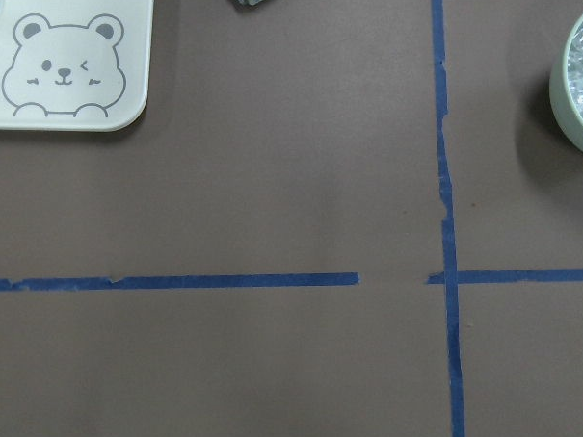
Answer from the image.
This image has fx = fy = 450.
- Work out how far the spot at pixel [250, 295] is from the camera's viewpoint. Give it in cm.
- 34.8 cm.
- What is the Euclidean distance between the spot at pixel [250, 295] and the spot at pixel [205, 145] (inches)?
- 5.0 in.
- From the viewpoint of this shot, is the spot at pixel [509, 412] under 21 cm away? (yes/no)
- No.
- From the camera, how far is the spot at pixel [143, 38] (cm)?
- 37.0 cm.
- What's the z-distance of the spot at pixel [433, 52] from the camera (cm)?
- 37.1 cm.
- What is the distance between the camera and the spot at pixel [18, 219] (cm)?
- 35.5 cm.
